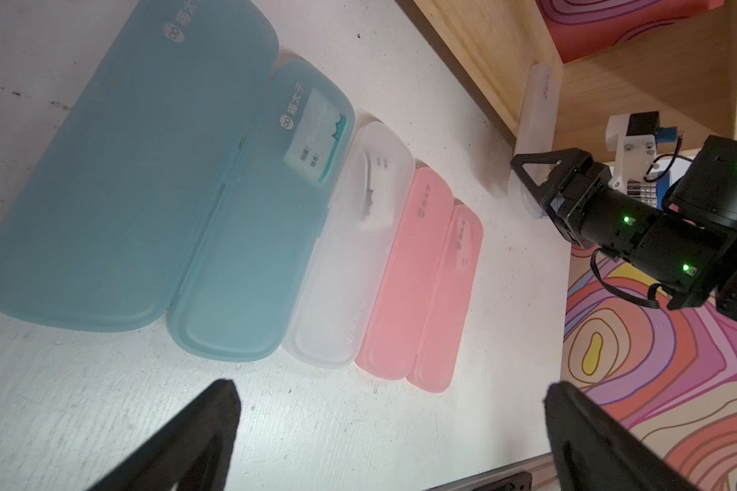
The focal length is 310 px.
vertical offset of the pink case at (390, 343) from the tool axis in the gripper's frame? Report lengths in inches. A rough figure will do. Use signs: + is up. -6
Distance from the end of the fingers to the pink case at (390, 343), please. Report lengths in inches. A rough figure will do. 9
